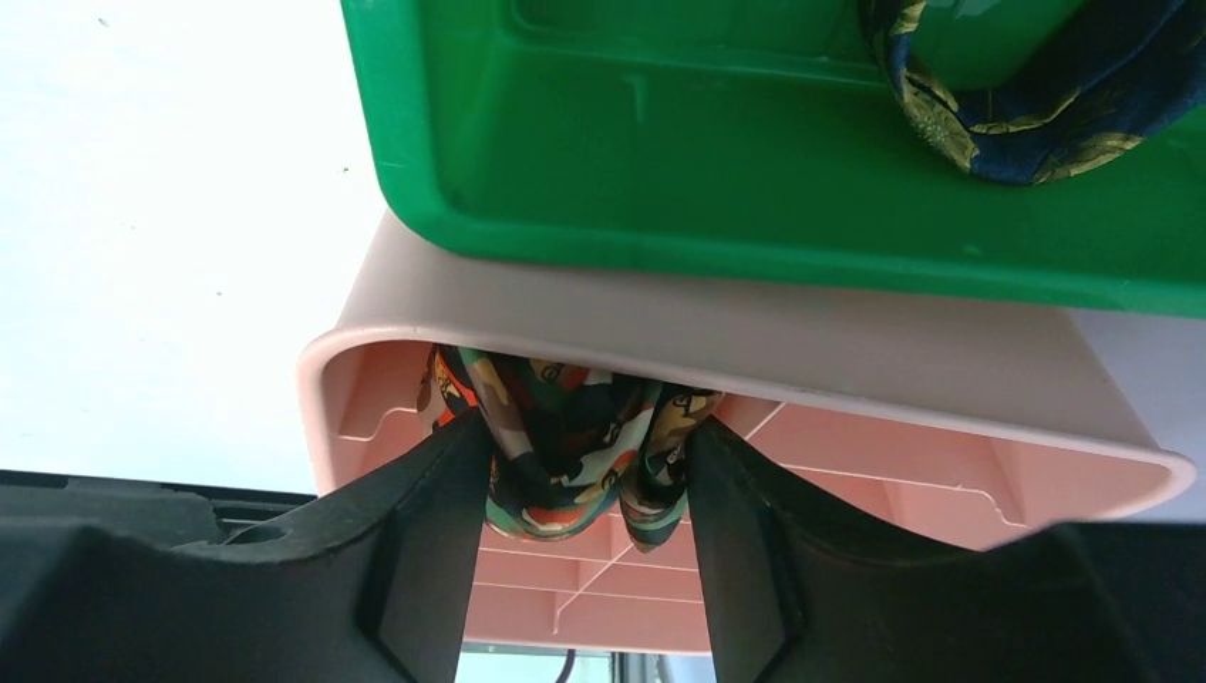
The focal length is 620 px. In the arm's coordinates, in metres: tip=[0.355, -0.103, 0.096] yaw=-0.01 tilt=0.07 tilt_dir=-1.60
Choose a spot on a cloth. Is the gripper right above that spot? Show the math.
Cloth: pixel (1111, 78)
Where the gripper would land: (585, 416)
Error right in the image ≈ 0.116 m
Error up in the image ≈ 0.058 m
Image right, in the arm's axes = (cos(yaw), sin(yaw)) = (cos(-0.01), sin(-0.01)) = (1.000, -0.010)
Image up, in the arm's axes = (-sin(yaw), cos(yaw)) = (0.010, 1.000)
Move = error right × image right + error up × image up = 0.116 × (1.000, -0.010) + 0.058 × (0.010, 1.000) = (0.117, 0.057) m
Target = tip + move = (0.355, -0.103) + (0.117, 0.057) = (0.472, -0.046) m
Length of the move = √(0.117² + 0.057²) = 0.130 m
Lined up (within 0.02 m)? 0.130 ≥ 0.02, so no
